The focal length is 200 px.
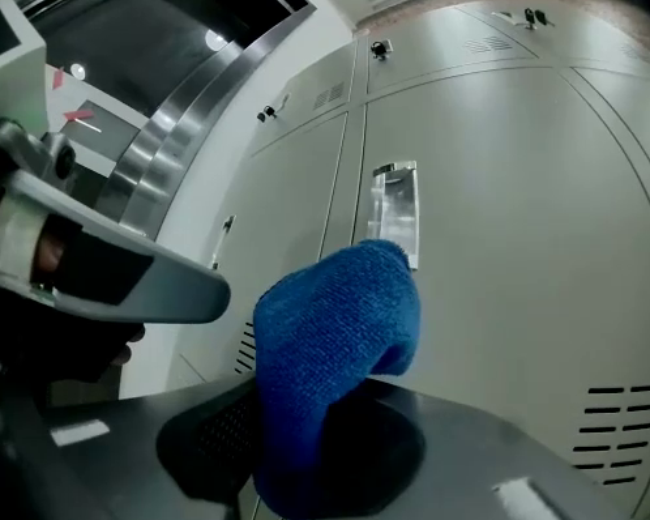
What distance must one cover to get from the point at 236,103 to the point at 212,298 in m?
0.617

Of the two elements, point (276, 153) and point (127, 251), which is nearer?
point (127, 251)

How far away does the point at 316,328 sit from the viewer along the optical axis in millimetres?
68

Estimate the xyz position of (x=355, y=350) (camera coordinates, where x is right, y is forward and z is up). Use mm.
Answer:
(11, 64, -31)

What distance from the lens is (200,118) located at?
1.178 ft

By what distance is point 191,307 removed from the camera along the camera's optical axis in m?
0.073

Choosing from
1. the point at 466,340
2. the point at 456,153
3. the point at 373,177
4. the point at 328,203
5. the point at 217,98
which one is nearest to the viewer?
the point at 466,340

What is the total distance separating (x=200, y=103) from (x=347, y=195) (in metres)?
0.470

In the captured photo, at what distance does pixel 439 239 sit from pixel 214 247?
14.07 inches

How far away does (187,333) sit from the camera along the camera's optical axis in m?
0.290

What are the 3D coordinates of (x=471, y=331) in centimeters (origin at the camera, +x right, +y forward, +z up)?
(9.1, 10.4, -4.1)

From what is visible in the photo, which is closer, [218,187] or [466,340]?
[466,340]

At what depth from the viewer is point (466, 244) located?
0.409 feet

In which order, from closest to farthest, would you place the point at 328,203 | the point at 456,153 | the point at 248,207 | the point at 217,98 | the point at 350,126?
1. the point at 456,153
2. the point at 328,203
3. the point at 350,126
4. the point at 248,207
5. the point at 217,98

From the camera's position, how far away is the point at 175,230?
32.7 centimetres

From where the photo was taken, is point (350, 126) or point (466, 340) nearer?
point (466, 340)

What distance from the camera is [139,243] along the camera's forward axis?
0.164ft

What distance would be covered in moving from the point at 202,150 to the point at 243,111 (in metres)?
0.204

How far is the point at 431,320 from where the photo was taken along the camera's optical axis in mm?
120

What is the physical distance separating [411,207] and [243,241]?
0.772 ft

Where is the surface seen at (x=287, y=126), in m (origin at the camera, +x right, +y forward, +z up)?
(-0.071, 0.375, 0.287)

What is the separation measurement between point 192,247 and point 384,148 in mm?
388

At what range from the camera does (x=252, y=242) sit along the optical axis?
269 mm
